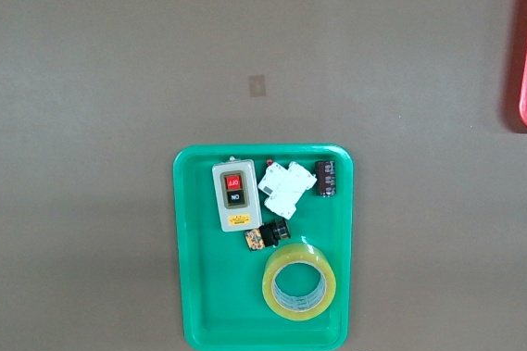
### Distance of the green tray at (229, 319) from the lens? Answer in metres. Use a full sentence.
The distance from the camera to the green tray at (229, 319) is 0.603 metres.

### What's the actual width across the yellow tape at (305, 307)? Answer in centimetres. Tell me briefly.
For the yellow tape at (305, 307), the width is 11.0 centimetres.

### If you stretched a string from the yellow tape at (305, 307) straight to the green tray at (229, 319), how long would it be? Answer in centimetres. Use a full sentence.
The green tray at (229, 319) lies at a distance from the yellow tape at (305, 307) of about 13.6 centimetres.

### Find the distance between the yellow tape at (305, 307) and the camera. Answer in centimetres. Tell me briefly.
The depth of the yellow tape at (305, 307) is 55.4 centimetres.

